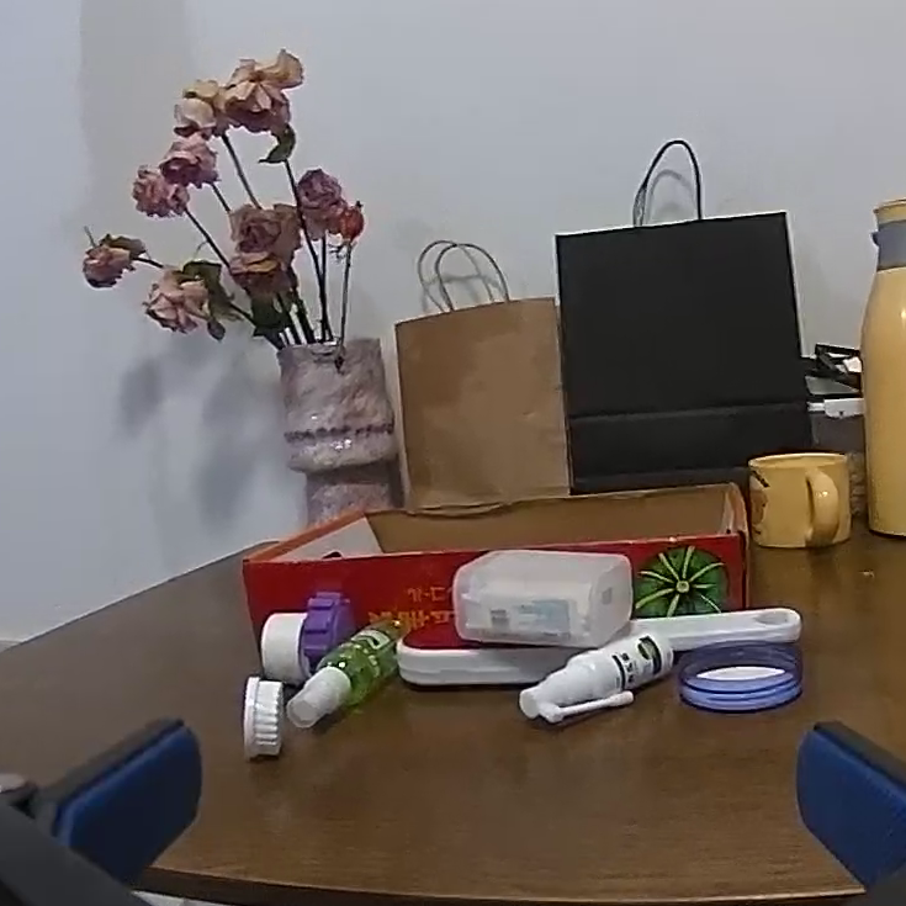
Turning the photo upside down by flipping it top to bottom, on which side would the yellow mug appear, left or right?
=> Right
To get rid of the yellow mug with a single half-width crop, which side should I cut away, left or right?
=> Right
